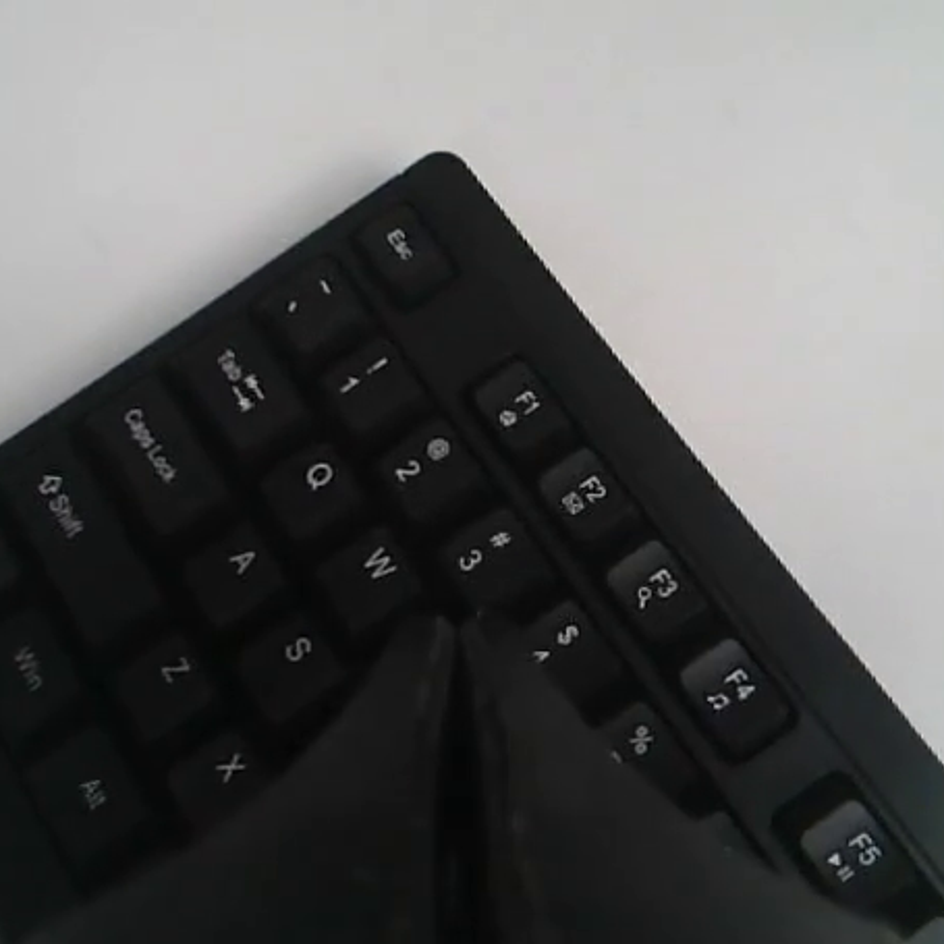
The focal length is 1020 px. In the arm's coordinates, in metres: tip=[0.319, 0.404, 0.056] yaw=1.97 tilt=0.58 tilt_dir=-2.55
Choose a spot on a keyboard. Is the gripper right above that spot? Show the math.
Keyboard: at (137, 602)
Where the gripper would land: (487, 721)
Error right in the image ≈ -0.059 m
Error up in the image ≈ 0.019 m
Image right, in the arm's axes = (cos(yaw), sin(yaw)) = (cos(1.97), sin(1.97)) = (-0.389, 0.921)
Image up, in the arm's axes = (-sin(yaw), cos(yaw)) = (-0.921, -0.389)
Move = error right × image right + error up × image up = -0.059 × (-0.389, 0.921) + 0.019 × (-0.921, -0.389) = (0.005, -0.062) m
New position = tip + move = (0.319, 0.404) + (0.005, -0.062) = (0.324, 0.342) m
Distance to move = √(0.005² + (-0.062)²) = 0.062 m
Lined up (within 0.02 m)? 0.062 ≥ 0.02, so no
